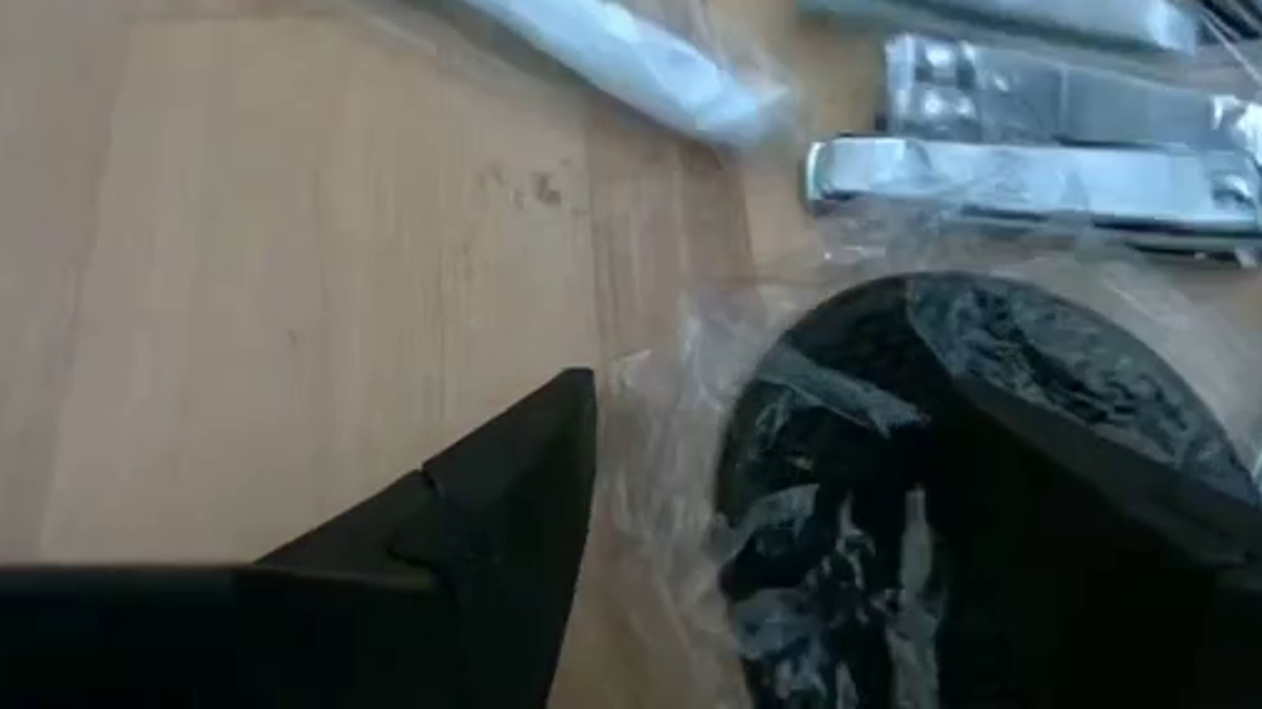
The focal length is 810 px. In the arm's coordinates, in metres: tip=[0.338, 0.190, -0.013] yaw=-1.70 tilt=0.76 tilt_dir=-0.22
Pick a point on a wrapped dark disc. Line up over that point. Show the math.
Wrapped dark disc: at (846, 465)
Where the gripper would land: (757, 400)
Offset right in the picture ≈ 0.007 m
Offset up in the picture ≈ -0.011 m
Picture right, in the arm's axes = (cos(yaw), sin(yaw)) = (cos(-1.70), sin(-1.70)) = (-0.129, -0.992)
Picture up, in the arm's axes = (-sin(yaw), cos(yaw)) = (0.992, -0.129)
Move = offset right × picture right + offset up × picture up = 0.007 × (-0.129, -0.992) + (-0.011) × (0.992, -0.129) = (-0.012, -0.006) m
New position = tip + move = (0.338, 0.190) + (-0.012, -0.006) = (0.326, 0.184) m
Distance to move = √((-0.012)² + (-0.006)²) = 0.013 m
Lined up before the move (within 0.02 m)? 0.013 < 0.02, so yes
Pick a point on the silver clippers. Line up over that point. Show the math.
Silver clippers: at (1038, 126)
Where the gripper would land: (757, 400)
Offset right in the picture ≈ 0.041 m
Offset up in the picture ≈ 0.039 m
Picture right, in the arm's axes = (cos(yaw), sin(yaw)) = (cos(-1.70), sin(-1.70)) = (-0.129, -0.992)
Picture up, in the arm's axes = (-sin(yaw), cos(yaw)) = (0.992, -0.129)
Move = offset right × picture right + offset up × picture up = 0.041 × (-0.129, -0.992) + 0.039 × (0.992, -0.129) = (0.033, -0.046) m
New position = tip + move = (0.338, 0.190) + (0.033, -0.046) = (0.371, 0.144) m
Distance to move = √(0.033² + (-0.046)²) = 0.057 m
Lined up before the move (within 0.02 m)? 0.057 ≥ 0.02, so no
